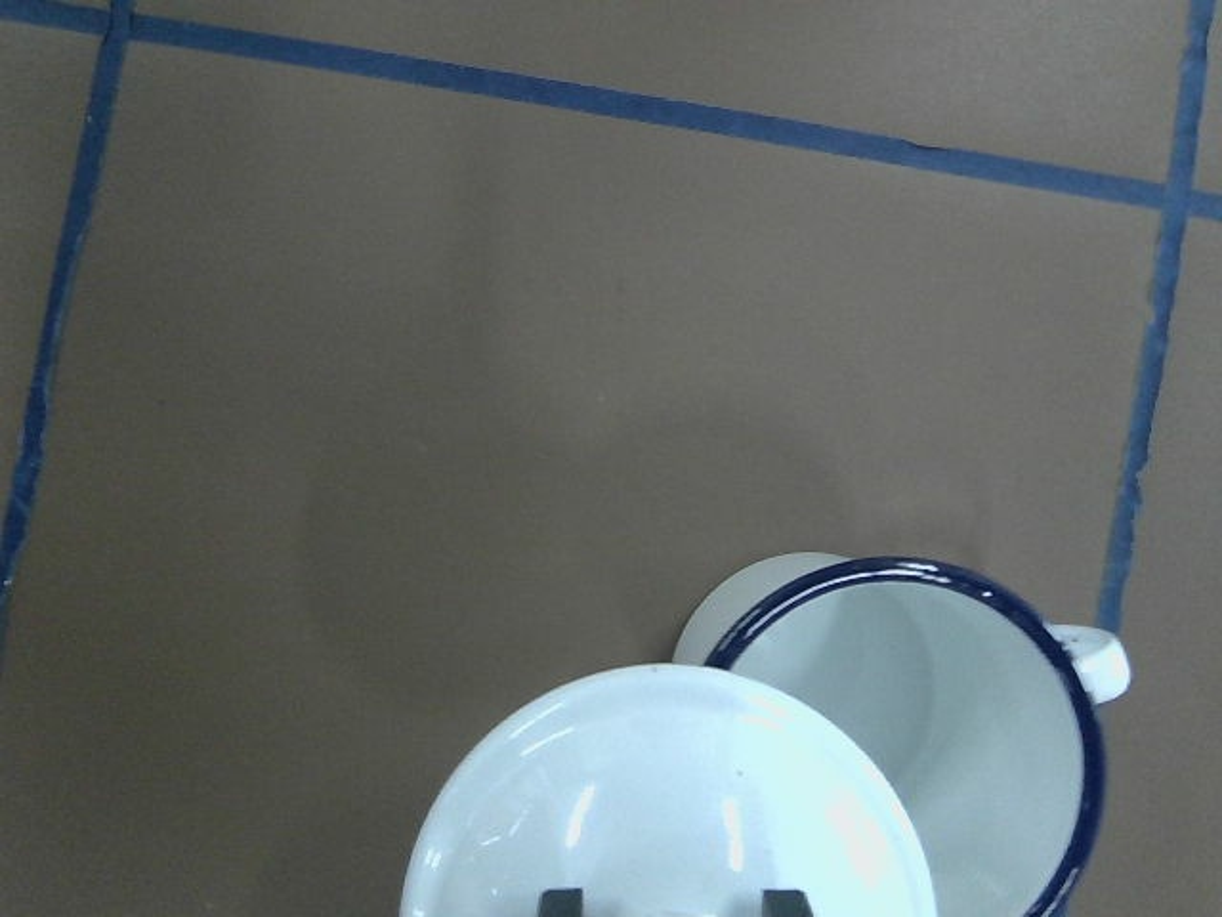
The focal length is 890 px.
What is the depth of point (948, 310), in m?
0.32
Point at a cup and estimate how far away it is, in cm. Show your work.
Pixel: (969, 698)
Endpoints: (796, 554), (1093, 838)
Apparent size = √((1093 - 796)² + (838 - 554)²) = 411 px
Actual size ≈ 12.3 cm
Distance = focal length × actual size / apparent size = 890 × 12.3 / 411 = 26.6 cm
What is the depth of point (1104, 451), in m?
0.32
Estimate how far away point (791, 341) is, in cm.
32.3
